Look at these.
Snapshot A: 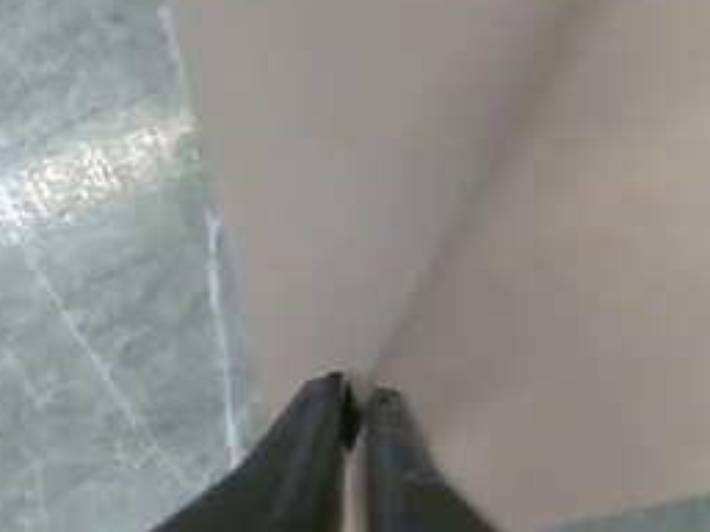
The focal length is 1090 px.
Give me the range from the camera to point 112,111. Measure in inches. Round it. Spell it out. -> fourteen inches
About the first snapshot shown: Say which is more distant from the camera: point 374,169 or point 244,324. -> point 244,324
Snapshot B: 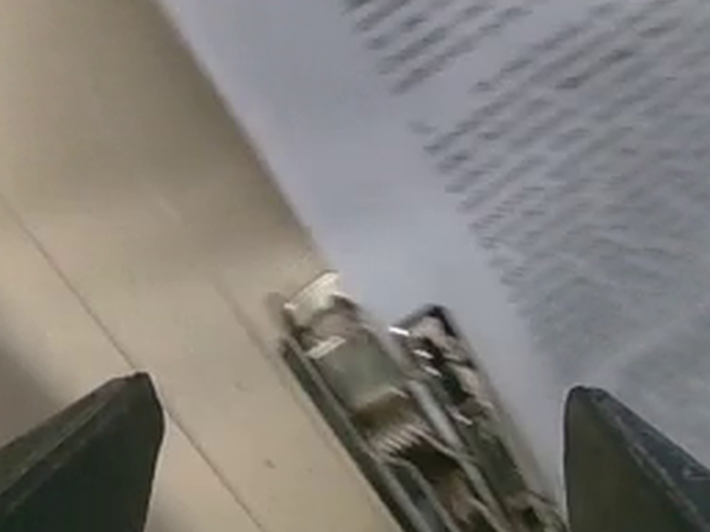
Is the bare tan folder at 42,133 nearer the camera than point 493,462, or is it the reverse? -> the bare tan folder at 42,133
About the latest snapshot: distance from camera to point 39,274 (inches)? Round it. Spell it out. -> seven inches
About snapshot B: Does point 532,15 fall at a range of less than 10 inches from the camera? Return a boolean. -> true
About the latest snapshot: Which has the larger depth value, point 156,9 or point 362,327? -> point 362,327
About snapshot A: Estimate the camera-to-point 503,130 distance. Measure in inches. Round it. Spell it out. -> ten inches
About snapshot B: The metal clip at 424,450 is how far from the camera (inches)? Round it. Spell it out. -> eight inches
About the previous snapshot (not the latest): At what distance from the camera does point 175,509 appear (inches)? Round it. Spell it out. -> fifteen inches
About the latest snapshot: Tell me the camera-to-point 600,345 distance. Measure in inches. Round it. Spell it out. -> nine inches
